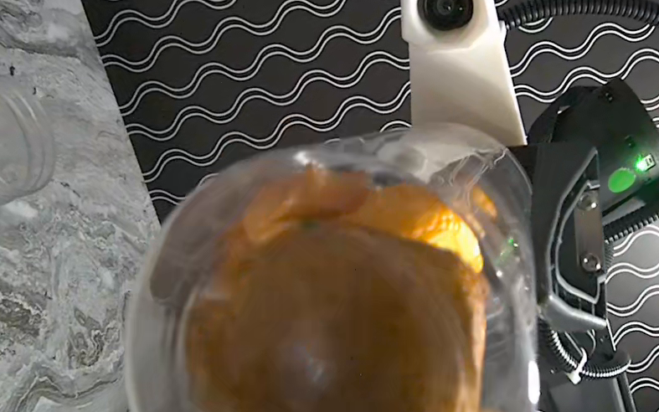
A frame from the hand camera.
Input: Which has the lower depth value, point (238, 142) or point (31, 170)? Use a full sentence.
Output: In the depth comparison of point (238, 142) and point (31, 170), the closer one is point (31, 170).
Input: Less than 400 millimeters from the camera: is that where point (649, 56) is? Return a boolean.
Output: False
Input: Could you estimate how far point (594, 335) is from the camera? Use a full sentence.
Output: Seen from the camera, point (594, 335) lies at a depth of 226 millimeters.
Input: At what distance from the camera does point (95, 68) appear? Use a full sentence.
Output: In camera coordinates, point (95, 68) has a depth of 664 millimeters.
